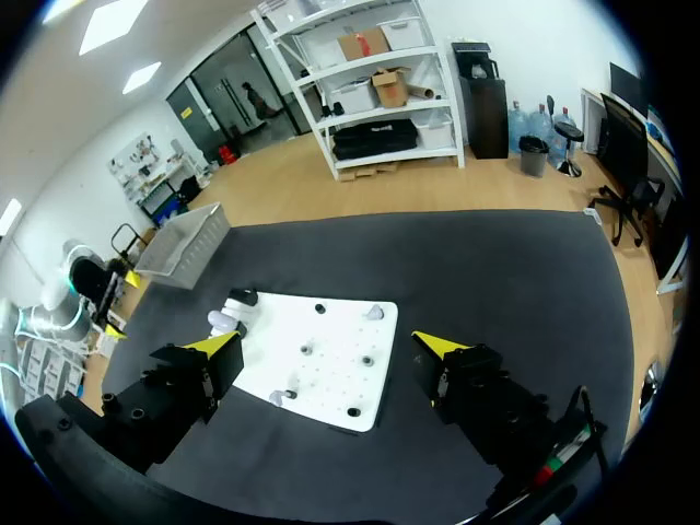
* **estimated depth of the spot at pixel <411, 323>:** 26 cm
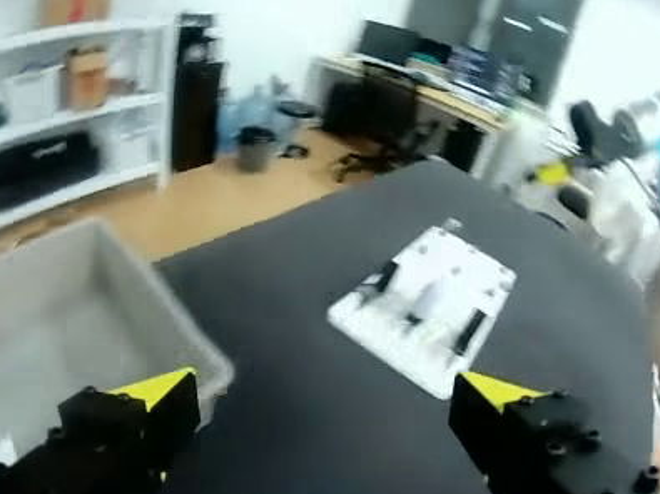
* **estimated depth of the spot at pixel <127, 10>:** 118 cm
